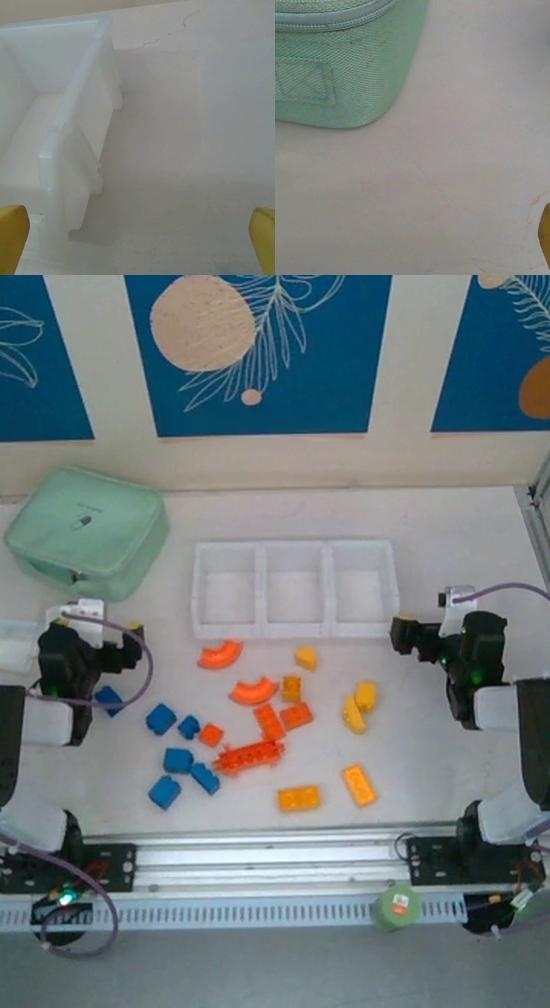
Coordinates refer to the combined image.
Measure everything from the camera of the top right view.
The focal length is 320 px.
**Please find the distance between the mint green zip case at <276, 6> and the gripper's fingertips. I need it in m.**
0.106m

